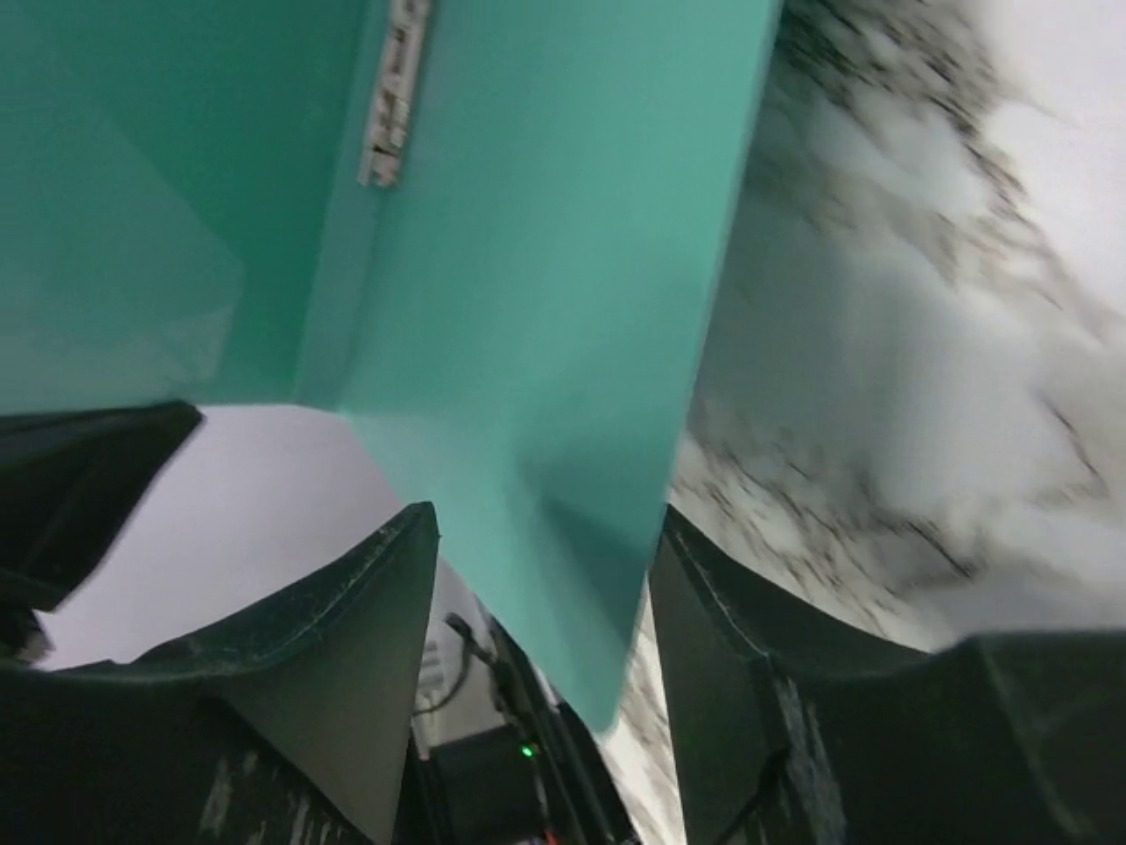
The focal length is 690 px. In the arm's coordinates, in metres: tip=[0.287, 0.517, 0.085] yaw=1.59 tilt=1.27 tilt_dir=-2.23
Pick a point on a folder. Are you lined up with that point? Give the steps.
Folder: pixel (530, 264)
Going straight down, the gripper lands at: (573, 512)
Error right in the picture ≈ -0.035 m
Error up in the picture ≈ 0.054 m
Picture right, in the arm's axes = (cos(yaw), sin(yaw)) = (cos(1.59), sin(1.59)) = (-0.019, 1.000)
Picture up, in the arm's axes = (-sin(yaw), cos(yaw)) = (-1.000, -0.019)
Move = error right · picture right + error up · picture up = -0.035 · (-0.019, 1.000) + 0.054 · (-1.000, -0.019) = (-0.053, -0.036) m
Goal = tip + move = (0.287, 0.517) + (-0.053, -0.036) = (0.234, 0.481) m
Length of the move = √((-0.053)² + (-0.036)²) = 0.064 m
Lined up (within 0.02 m)? 0.064 ≥ 0.02, so no
